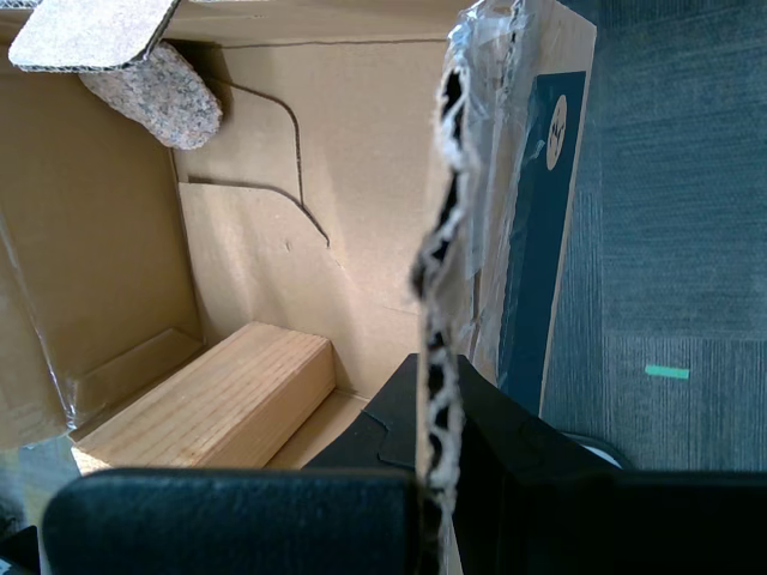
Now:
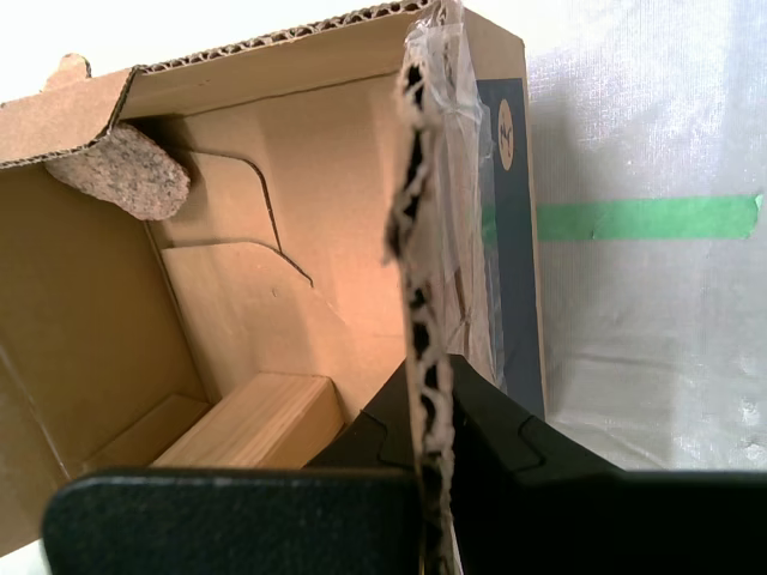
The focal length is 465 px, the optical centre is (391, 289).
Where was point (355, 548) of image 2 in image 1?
on the gripper
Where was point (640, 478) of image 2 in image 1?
on the gripper
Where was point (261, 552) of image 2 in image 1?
on the gripper
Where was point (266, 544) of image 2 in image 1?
on the gripper
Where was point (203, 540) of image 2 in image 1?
on the gripper
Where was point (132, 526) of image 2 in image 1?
on the gripper
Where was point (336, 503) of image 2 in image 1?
on the gripper
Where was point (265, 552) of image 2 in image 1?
on the gripper
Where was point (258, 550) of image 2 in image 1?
on the gripper
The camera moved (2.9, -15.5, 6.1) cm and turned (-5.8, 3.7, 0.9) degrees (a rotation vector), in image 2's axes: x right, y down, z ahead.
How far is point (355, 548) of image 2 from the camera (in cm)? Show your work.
Match in image 1: it moves with the camera, so can't triangulate
Depth by eye ≈ 3.6 cm
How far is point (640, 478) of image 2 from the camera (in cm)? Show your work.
Match in image 1: it moves with the camera, so can't triangulate
Depth by eye ≈ 3.5 cm
